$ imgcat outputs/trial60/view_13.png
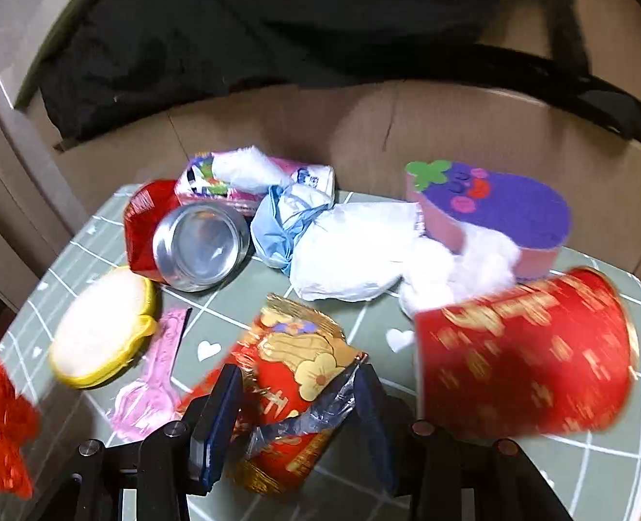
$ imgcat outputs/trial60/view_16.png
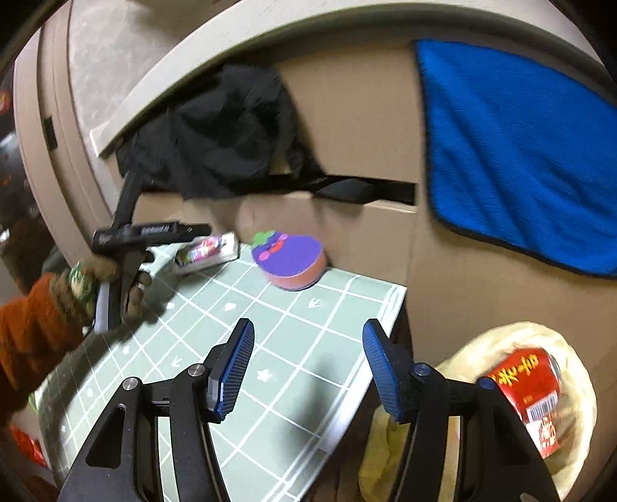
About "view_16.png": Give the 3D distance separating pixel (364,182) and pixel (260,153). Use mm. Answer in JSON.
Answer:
{"answer_mm": 120}
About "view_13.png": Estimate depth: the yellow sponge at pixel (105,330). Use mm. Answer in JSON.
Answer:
{"answer_mm": 158}
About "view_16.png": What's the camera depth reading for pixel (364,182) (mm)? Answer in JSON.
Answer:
{"answer_mm": 220}
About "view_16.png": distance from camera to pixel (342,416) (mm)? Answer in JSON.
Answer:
{"answer_mm": 166}
